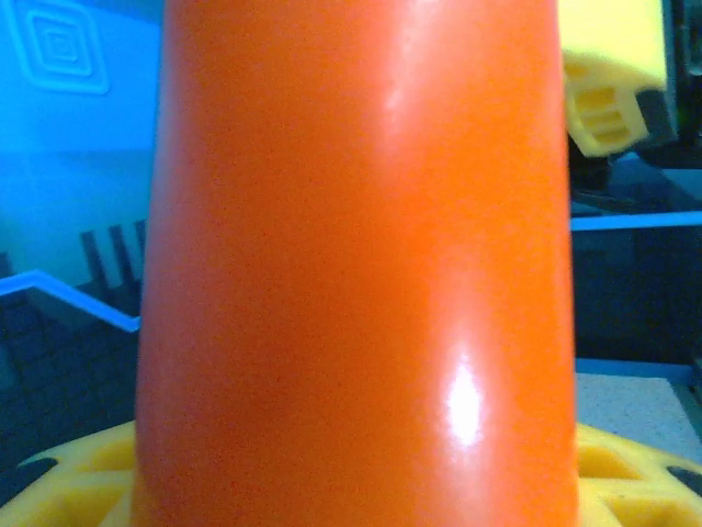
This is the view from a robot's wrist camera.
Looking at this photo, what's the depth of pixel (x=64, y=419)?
533mm
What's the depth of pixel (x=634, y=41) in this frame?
100mm
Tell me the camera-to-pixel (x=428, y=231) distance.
45mm
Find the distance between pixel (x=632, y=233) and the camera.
594mm
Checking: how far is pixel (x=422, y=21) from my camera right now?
47mm
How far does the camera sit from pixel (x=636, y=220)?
588mm
